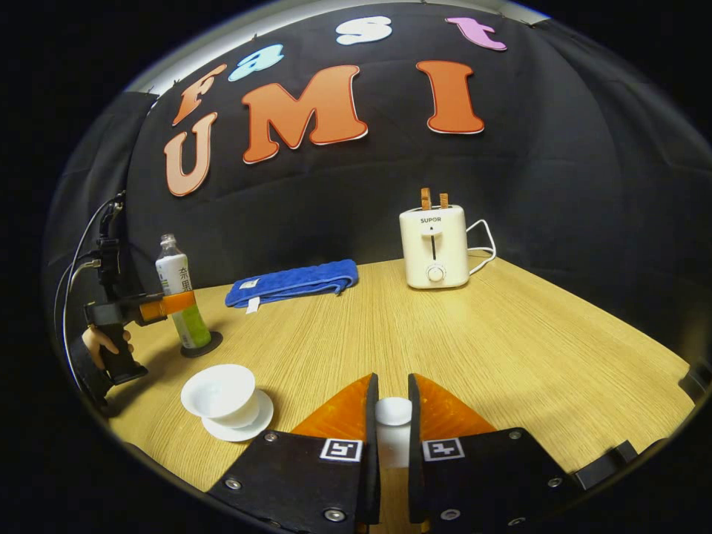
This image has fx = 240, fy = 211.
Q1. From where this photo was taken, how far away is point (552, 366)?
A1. 156 mm

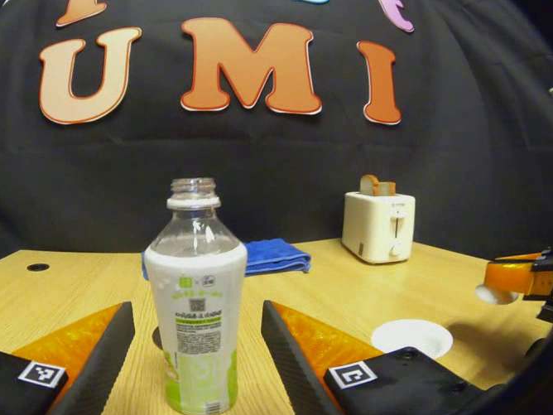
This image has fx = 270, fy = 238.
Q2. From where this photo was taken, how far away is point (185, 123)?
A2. 554 mm

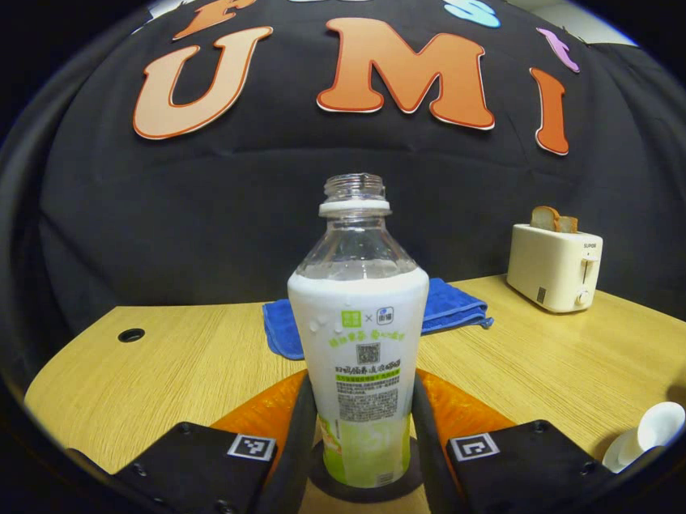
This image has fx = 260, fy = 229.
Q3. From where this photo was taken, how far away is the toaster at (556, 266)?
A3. 336 mm

